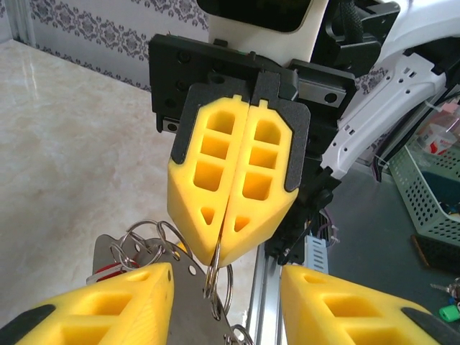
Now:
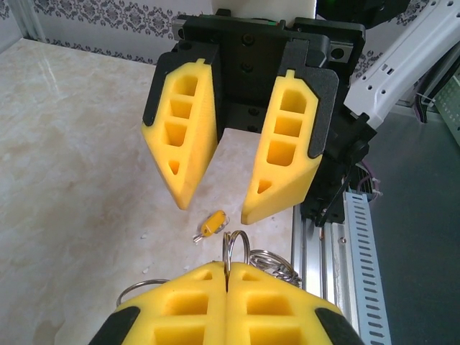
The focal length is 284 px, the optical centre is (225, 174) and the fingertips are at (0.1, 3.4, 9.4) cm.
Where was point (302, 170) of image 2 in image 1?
[280, 204]
